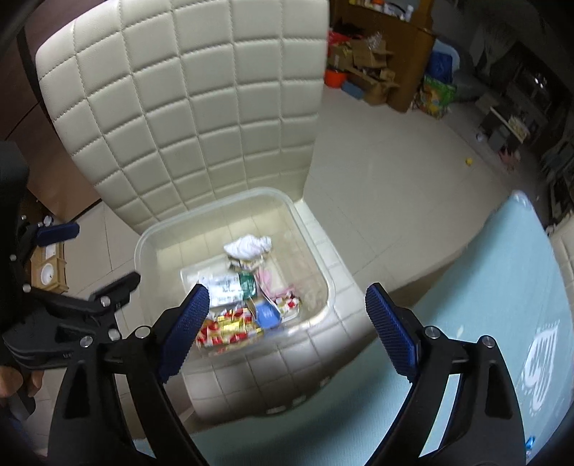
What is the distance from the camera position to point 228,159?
0.345 m

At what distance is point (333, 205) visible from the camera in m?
1.121

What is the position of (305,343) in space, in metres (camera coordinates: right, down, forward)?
(0.035, 0.218, 0.399)

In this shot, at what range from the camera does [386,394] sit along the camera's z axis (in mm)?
111

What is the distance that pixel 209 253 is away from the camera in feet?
1.513

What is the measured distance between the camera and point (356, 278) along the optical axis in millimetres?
948

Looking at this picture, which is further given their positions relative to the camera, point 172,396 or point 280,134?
point 172,396

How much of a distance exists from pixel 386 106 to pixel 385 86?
256 millimetres

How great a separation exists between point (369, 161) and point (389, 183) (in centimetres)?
19.7

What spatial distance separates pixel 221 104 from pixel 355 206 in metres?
0.973

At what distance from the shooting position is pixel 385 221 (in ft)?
3.564

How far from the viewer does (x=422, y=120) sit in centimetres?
163.5

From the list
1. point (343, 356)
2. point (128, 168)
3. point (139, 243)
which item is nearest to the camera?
point (128, 168)

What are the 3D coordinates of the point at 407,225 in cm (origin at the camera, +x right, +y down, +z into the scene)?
(65.4, -4.1, 108.3)

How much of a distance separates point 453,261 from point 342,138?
1.229 metres

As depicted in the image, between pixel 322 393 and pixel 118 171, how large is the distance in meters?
0.373

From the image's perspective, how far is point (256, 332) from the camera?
0.363 meters

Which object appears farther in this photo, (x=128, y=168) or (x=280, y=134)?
(x=280, y=134)

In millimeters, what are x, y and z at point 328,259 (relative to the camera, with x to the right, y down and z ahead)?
(92, 60, 490)

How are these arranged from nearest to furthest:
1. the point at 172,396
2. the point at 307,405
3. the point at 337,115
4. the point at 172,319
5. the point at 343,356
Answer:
the point at 172,319 → the point at 307,405 → the point at 343,356 → the point at 172,396 → the point at 337,115

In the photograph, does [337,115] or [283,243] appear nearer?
[283,243]

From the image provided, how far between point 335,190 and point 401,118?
1163mm

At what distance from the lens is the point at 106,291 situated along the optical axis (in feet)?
0.352
